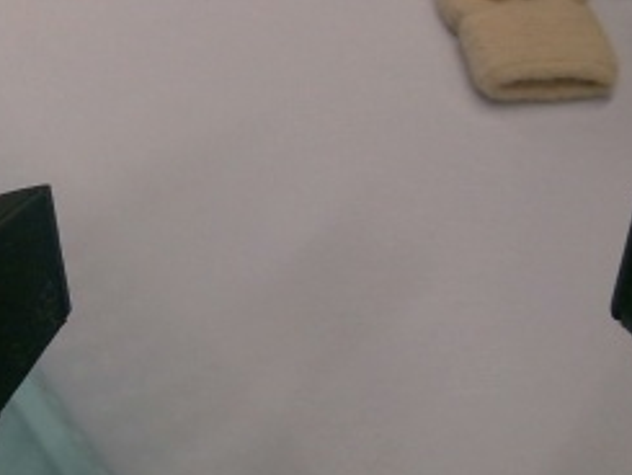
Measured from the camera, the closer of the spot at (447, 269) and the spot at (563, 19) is the spot at (447, 269).
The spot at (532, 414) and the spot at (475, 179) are 10.5 cm apart.
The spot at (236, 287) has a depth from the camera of 22.7 cm.
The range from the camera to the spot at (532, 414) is 20.6 cm.
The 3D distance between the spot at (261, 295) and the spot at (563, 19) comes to 20.8 cm.
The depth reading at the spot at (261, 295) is 22.6 cm.
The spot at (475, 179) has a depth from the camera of 25.9 cm.
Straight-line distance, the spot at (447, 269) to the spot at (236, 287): 8.8 cm.
